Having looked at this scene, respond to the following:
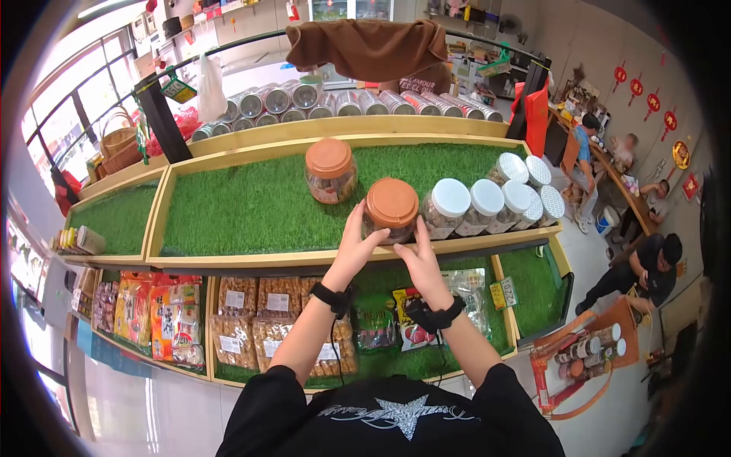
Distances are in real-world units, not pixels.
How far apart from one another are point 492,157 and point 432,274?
1.634 ft

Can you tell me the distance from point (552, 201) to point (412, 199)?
0.409m

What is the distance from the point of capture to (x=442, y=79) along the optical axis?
104.8 centimetres

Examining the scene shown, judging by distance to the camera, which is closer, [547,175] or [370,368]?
[547,175]

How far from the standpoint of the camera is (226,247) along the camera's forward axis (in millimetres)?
503

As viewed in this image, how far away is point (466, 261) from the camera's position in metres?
0.892

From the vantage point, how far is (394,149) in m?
0.618

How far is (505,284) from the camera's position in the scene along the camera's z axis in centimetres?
78.6

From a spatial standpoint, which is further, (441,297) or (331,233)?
(331,233)

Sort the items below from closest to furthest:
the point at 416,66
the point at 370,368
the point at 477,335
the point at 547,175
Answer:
1. the point at 477,335
2. the point at 416,66
3. the point at 547,175
4. the point at 370,368

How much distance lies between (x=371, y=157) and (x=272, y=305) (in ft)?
1.949

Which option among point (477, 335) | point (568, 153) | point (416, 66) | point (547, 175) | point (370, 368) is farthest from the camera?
point (568, 153)

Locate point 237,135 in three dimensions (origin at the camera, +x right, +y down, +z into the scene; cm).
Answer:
(-39.5, -27.7, 62.0)

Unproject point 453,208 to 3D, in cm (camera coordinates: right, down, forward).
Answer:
(15.6, -2.7, 38.2)

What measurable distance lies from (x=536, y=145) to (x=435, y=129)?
1.169ft

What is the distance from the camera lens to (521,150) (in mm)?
623

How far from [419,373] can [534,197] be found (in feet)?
2.172

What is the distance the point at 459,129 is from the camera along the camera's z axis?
27.06 inches

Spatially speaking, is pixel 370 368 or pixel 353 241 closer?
pixel 353 241

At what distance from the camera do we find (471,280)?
0.837 meters

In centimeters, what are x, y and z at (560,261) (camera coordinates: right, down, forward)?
(110.3, 21.3, 94.6)

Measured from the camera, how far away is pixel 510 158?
1.655 ft

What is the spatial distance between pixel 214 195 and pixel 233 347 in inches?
20.33
